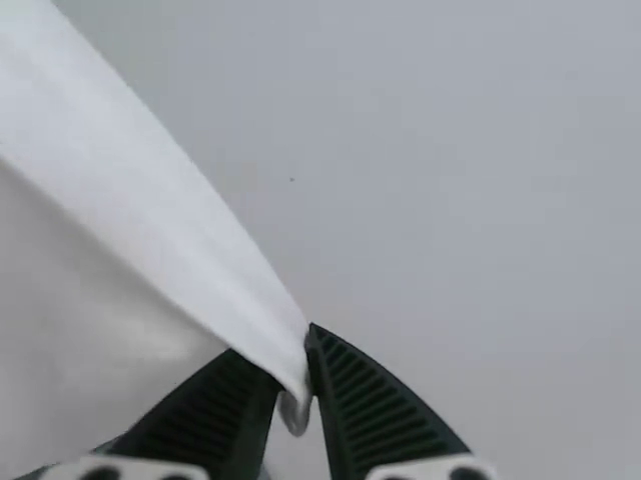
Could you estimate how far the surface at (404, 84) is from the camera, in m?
0.263
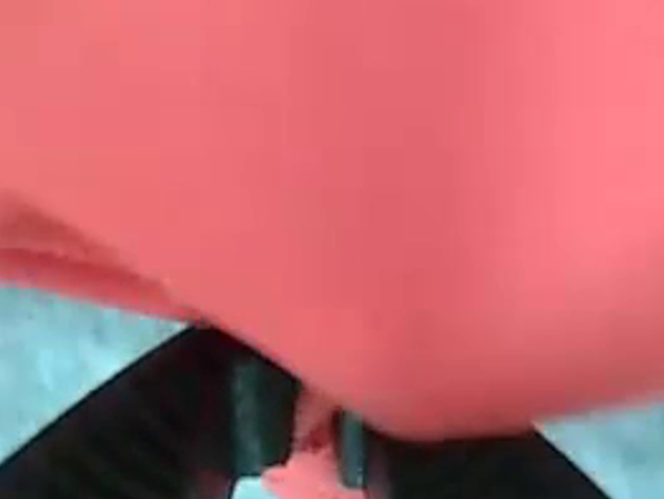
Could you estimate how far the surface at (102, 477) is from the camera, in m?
0.104
